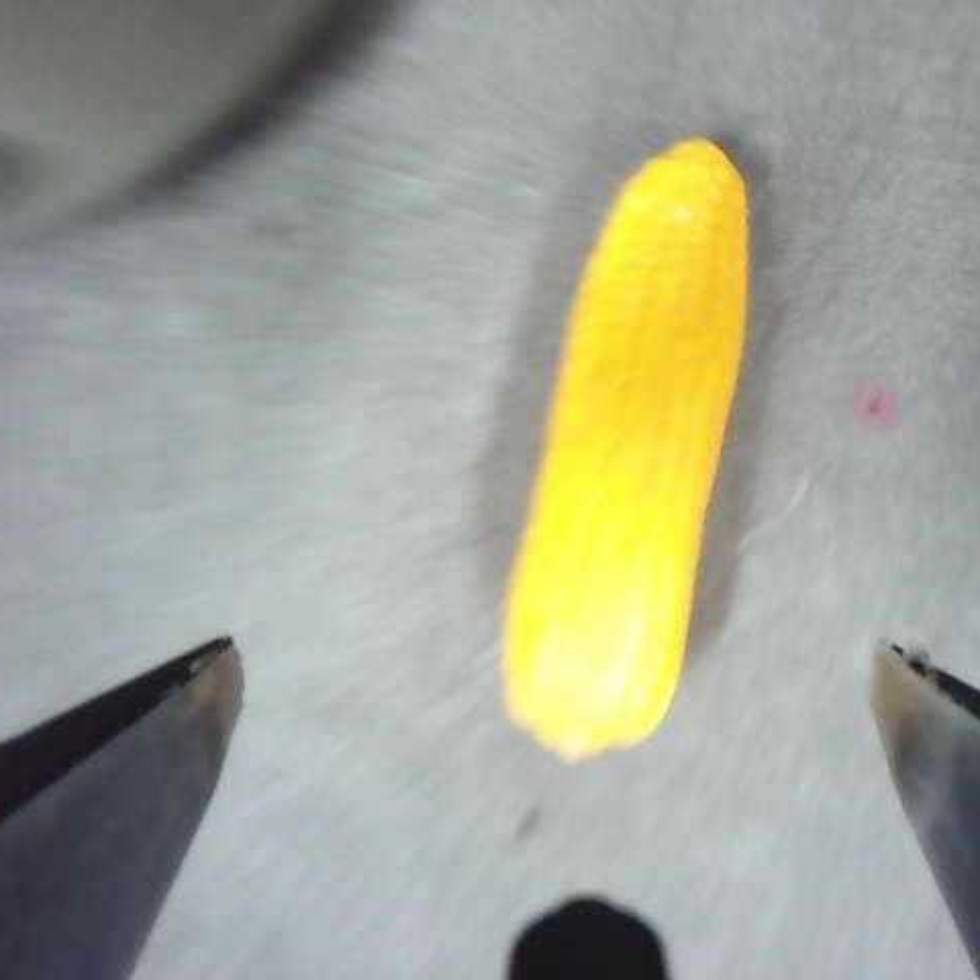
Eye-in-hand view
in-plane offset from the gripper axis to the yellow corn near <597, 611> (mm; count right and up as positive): 5, -24
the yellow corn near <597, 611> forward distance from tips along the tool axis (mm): 59
